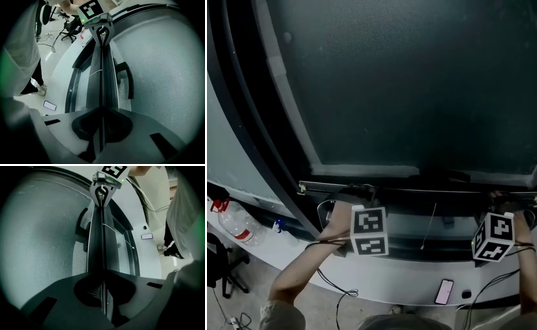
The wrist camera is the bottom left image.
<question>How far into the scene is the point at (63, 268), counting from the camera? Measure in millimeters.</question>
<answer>about 106mm</answer>
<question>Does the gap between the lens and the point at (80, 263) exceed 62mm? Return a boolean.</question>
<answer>true</answer>
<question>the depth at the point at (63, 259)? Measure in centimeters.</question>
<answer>about 11.3cm</answer>
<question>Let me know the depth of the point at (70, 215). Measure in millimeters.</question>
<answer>about 150mm</answer>
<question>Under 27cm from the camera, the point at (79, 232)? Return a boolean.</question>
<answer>true</answer>
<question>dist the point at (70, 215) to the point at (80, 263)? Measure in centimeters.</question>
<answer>about 18.2cm</answer>
